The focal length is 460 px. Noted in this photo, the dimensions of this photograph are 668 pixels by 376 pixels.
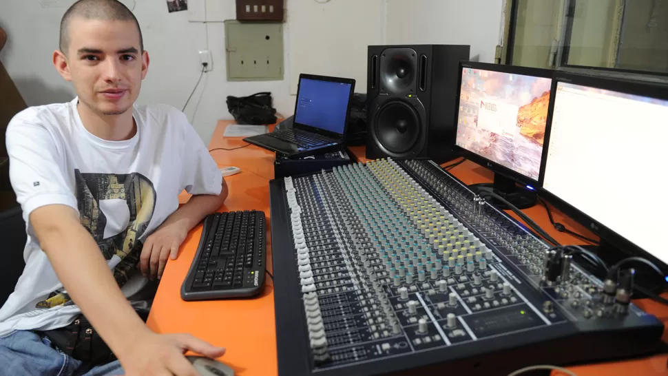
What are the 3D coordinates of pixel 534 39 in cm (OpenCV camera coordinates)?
(67, -50, 153)

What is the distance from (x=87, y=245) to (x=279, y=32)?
197 centimetres

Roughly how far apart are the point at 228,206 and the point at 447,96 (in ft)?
2.70

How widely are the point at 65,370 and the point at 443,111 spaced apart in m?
1.29

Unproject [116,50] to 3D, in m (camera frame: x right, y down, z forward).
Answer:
(-0.52, -0.33, 1.10)

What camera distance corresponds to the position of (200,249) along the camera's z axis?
39.2 inches

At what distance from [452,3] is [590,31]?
61 cm

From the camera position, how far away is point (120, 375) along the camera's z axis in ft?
2.33

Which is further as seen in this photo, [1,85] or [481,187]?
[1,85]

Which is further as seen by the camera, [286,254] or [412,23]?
[412,23]

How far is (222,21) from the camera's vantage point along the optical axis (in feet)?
8.18

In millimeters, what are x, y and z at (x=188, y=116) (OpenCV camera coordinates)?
(-841, -412, 2641)

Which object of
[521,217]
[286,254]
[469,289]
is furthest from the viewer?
[521,217]

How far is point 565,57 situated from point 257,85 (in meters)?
1.68

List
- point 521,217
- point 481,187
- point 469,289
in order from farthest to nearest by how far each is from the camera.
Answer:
point 481,187
point 521,217
point 469,289

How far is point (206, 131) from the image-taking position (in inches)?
106

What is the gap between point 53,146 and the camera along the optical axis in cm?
104

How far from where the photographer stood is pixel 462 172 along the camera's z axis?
1537 mm

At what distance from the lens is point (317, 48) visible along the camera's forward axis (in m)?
2.60

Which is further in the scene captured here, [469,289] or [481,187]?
[481,187]

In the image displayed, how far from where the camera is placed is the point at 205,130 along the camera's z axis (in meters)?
2.69

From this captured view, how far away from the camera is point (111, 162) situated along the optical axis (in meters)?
1.15

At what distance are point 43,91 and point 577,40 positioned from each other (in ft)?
8.44
